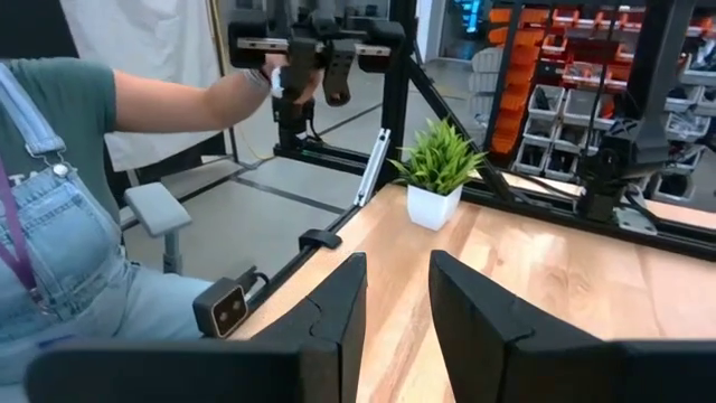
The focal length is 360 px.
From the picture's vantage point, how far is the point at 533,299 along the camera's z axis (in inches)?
17.52

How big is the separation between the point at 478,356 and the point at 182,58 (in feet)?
7.961

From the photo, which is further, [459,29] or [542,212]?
[459,29]

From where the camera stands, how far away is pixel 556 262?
0.508 meters

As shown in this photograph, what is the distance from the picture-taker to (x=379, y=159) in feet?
2.140

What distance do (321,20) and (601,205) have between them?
496 mm

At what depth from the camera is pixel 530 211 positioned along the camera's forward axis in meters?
0.609

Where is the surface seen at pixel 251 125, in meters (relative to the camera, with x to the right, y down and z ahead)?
(-0.969, -0.685, 3.225)

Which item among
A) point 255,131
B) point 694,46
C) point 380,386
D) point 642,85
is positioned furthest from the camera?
point 255,131

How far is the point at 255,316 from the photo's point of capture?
1.337ft

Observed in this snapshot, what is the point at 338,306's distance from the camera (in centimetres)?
7.1

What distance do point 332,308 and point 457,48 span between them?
5191mm

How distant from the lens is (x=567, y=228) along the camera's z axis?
58.4 cm

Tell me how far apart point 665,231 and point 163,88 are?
2.650ft

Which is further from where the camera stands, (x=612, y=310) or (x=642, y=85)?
(x=642, y=85)

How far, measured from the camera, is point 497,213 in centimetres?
62.5

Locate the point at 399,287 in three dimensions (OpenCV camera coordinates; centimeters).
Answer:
(5.0, 10.5, 45.6)

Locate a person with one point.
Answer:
[67,202]
